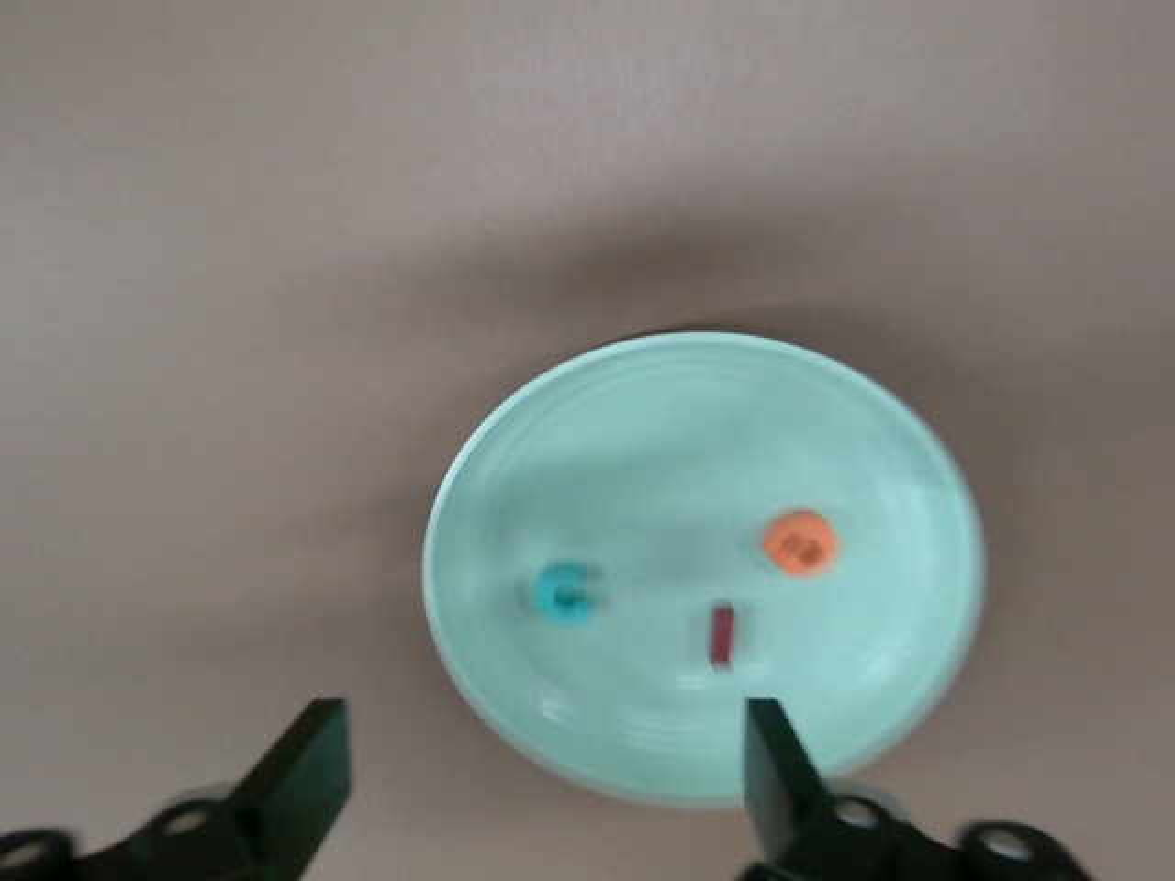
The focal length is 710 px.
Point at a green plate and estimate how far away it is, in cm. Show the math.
Pixel: (614, 496)
Edges: (425, 568), (981, 568)
Size in pixels = 981 − 425 = 556 px
Physical size ≈ 19.7 cm
Distance from the camera = focal length × physical size / size in pixels = 710 × 19.7 / 556 = 25.2 cm
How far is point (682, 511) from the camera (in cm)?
26.4
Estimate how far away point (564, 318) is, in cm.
24.6
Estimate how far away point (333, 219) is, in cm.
23.8
